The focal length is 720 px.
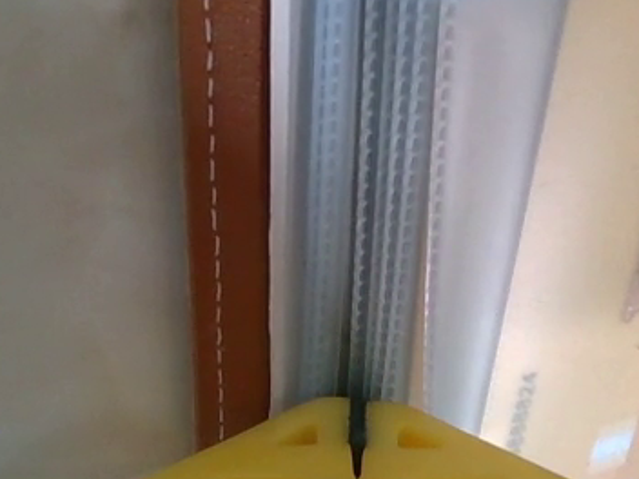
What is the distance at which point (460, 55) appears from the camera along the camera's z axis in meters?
0.074

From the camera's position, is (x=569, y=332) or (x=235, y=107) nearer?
(x=235, y=107)

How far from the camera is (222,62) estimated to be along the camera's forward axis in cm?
7.4

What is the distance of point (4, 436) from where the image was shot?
0.284ft

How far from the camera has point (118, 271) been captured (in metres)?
0.084

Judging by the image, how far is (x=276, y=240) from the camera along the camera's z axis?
0.083 metres

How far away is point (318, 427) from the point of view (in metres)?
0.085

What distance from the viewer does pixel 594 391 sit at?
0.344 ft

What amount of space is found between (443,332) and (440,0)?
40 mm

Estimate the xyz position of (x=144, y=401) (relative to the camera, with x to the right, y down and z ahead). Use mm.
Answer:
(-22, 20, 92)

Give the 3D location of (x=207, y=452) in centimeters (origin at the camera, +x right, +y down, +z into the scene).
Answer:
(-1.2, 2.2, 7.8)

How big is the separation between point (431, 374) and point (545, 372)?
19mm

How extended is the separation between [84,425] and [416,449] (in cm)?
4.1

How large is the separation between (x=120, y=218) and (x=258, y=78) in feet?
0.074

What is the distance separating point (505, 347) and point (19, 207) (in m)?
0.061

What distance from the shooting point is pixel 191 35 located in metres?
0.072

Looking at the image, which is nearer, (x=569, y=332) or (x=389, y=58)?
(x=389, y=58)

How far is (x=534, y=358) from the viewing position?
0.097 metres

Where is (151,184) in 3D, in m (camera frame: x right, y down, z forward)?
(-0.019, -0.006, 0.081)

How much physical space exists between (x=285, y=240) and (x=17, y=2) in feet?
0.122
